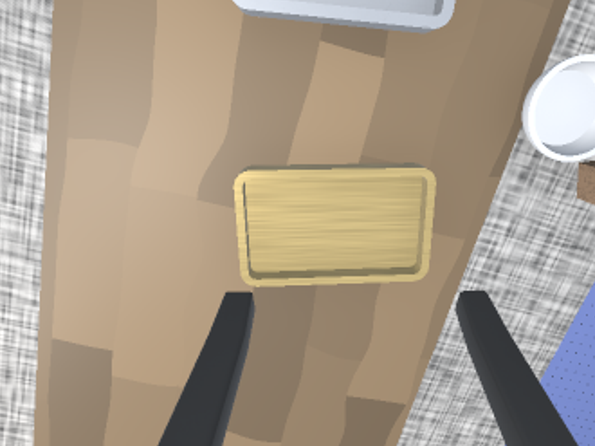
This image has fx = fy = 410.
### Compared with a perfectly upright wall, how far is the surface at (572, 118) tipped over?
90 deg.

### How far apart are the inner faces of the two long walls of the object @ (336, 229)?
5.9 centimetres.

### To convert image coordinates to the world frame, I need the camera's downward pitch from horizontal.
71 deg.

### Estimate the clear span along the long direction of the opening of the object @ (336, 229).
10.0 centimetres.

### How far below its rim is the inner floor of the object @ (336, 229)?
1.0 centimetres.

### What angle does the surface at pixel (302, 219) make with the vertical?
90 deg.

